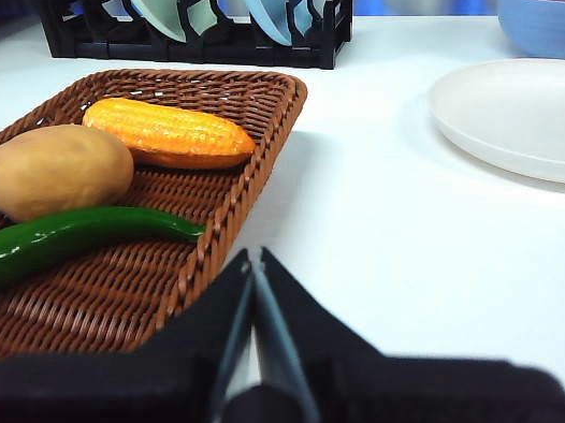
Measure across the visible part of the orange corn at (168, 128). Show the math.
Actual span ≈ 4.4 cm
Edges: (162, 165), (173, 107)
Span in the image = sqrt((173 - 162)^2 + (165 - 107)^2) = 59 px
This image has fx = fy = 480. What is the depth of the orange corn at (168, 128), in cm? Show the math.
Depth = focal length * actual span / span in the image = 480 * 4.4 / 59 = 35.8 cm
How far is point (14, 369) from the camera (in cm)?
5.5
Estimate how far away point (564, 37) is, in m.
0.477
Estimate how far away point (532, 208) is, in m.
0.314
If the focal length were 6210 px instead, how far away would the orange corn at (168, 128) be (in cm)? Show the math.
Depth = focal length * actual span / span in the image = 6210 * 4.4 / 59 = 463.1 cm
